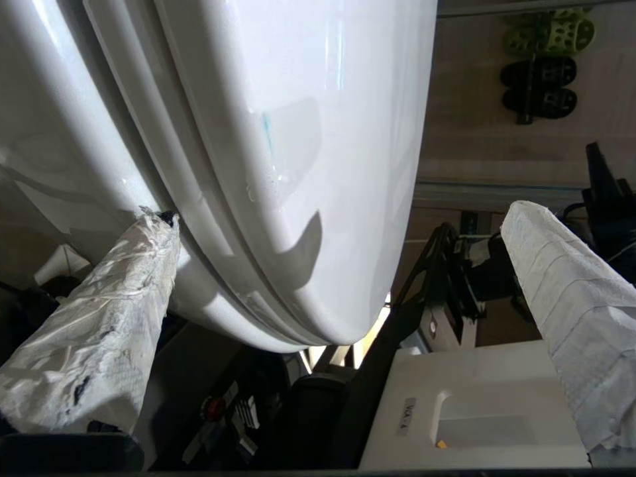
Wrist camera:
distance camera the point at (x=16, y=287)

0.497 meters

Taking the point at (x=181, y=383) as the closer one, how much farther is the point at (x=566, y=100)?

0.993 meters

Taking 0.2 meters as the threshold, is the point at (x=391, y=389) beyond it from the camera?

Yes

Tell me the distance between the camera and the point at (x=519, y=46).

1.430 meters

Which lies at a shorter distance from the camera: the point at (x=497, y=176) or the point at (x=478, y=94)?

The point at (x=497, y=176)

